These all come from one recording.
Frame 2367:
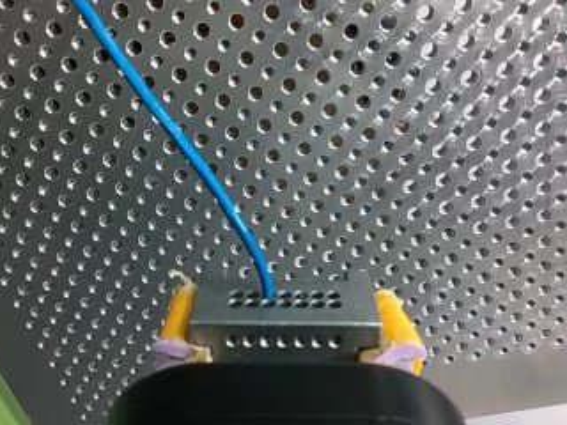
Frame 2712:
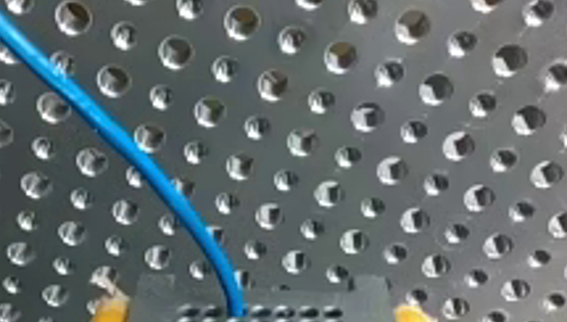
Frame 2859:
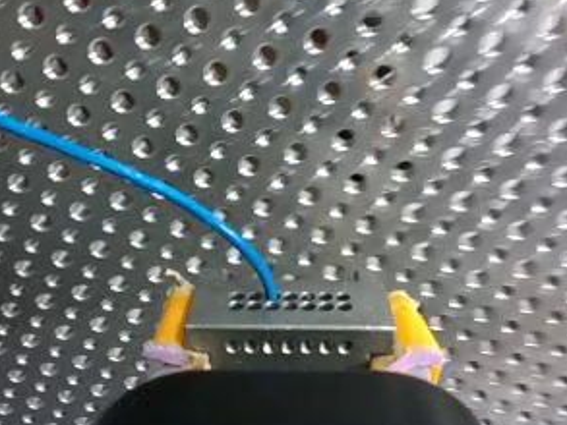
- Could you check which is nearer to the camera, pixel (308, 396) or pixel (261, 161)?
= pixel (308, 396)
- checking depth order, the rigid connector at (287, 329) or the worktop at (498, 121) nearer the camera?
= rigid connector
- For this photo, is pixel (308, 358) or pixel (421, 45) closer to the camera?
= pixel (308, 358)
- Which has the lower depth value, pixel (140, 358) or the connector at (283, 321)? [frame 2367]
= connector at (283, 321)
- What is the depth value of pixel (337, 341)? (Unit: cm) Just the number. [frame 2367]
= 12
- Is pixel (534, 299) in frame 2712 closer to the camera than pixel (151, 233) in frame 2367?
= Yes.
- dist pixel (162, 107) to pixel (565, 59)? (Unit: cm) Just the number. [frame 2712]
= 11
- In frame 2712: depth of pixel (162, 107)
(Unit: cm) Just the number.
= 23
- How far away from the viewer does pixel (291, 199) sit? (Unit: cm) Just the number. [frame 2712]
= 24
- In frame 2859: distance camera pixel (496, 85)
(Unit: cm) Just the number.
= 22
